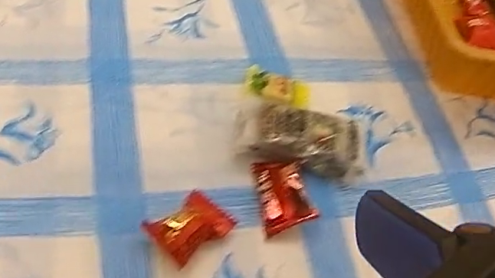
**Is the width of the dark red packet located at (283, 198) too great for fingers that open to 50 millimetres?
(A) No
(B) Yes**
(A) No

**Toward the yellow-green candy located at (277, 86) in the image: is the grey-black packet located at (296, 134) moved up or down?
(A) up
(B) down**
(A) up

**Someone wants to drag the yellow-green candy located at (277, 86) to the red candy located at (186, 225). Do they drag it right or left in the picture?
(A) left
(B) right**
(A) left

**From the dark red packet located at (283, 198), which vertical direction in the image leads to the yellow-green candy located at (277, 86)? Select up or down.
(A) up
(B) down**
(A) up

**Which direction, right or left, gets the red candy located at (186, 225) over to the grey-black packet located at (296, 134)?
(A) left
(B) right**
(B) right

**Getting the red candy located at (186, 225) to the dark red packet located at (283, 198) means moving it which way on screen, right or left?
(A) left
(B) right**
(B) right

